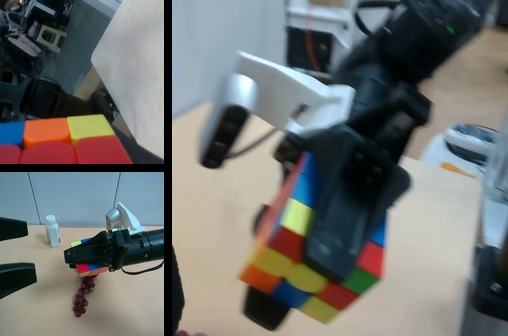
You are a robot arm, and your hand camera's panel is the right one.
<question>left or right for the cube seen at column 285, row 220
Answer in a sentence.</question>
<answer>Horizontally, the cube seen at column 285, row 220 is offset from the gripper to the left.</answer>
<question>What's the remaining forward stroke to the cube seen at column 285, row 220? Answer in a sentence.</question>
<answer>The gripper's remaining advance to be level with the cube seen at column 285, row 220 is 6 cm.</answer>
